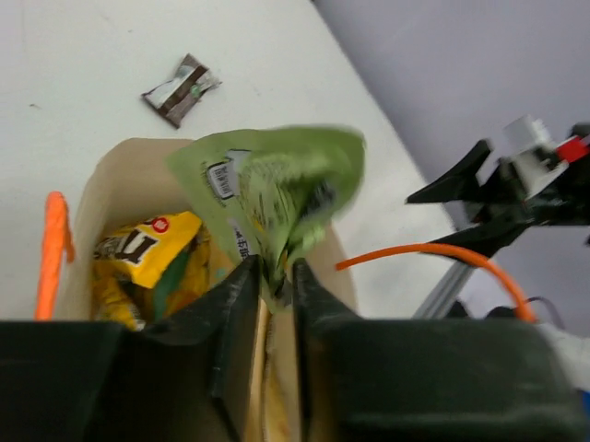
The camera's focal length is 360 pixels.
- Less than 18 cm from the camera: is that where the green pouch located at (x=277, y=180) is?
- Yes.
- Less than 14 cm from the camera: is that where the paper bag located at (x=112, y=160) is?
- No.
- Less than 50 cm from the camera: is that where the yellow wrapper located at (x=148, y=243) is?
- Yes.
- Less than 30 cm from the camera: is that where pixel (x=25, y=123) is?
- No.
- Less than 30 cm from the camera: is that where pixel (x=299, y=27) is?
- No.
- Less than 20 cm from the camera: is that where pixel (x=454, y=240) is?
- No.
